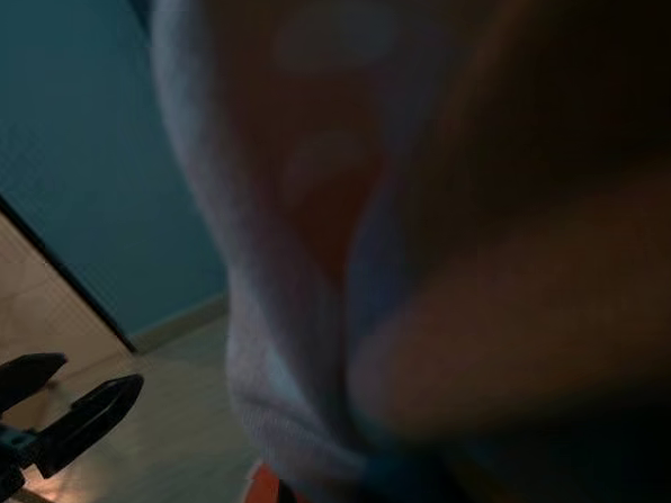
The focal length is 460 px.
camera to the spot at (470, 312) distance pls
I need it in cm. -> About 6.0 centimetres.
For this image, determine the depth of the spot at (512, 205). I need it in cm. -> About 6.1 centimetres.
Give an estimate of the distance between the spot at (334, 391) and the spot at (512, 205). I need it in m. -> About 0.040 metres.
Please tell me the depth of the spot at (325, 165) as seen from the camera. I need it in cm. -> About 6.5 centimetres.
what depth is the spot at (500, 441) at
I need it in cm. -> About 7.0 centimetres.
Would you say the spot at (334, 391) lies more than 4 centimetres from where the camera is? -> Yep.
